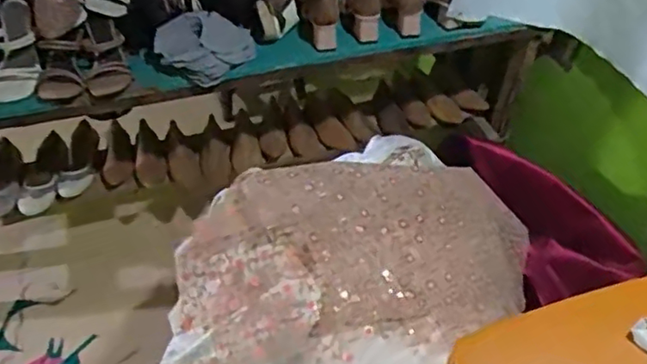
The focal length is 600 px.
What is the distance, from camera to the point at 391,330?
0.847 meters

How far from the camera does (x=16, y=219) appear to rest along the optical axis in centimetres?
177.6

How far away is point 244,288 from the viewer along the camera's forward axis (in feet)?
2.950

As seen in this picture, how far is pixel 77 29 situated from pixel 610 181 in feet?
4.803

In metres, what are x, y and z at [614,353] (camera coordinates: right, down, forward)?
(0.348, 0.204, 0.710)

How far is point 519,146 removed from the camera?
182.3cm

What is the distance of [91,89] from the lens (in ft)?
3.995

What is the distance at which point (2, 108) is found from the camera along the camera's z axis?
1206 mm

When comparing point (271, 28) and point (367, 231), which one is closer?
point (367, 231)

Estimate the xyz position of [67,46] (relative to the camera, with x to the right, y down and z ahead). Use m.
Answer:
(-0.513, -0.273, 1.215)

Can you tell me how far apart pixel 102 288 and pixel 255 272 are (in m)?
0.902

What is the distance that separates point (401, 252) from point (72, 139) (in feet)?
3.999

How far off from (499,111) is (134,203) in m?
1.136

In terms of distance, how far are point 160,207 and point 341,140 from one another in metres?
0.587

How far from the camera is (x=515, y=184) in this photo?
4.933ft

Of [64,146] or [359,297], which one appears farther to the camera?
[64,146]

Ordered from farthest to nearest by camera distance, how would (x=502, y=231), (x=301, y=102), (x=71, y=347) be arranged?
(x=301, y=102) > (x=71, y=347) > (x=502, y=231)

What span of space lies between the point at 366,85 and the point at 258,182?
1448mm

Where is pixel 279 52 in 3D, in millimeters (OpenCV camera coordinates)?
(-98, -287, 1328)

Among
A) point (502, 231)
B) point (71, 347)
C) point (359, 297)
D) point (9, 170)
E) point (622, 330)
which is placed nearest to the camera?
point (622, 330)

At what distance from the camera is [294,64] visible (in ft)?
4.339

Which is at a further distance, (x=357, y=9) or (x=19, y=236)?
(x=19, y=236)

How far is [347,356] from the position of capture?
0.845 meters
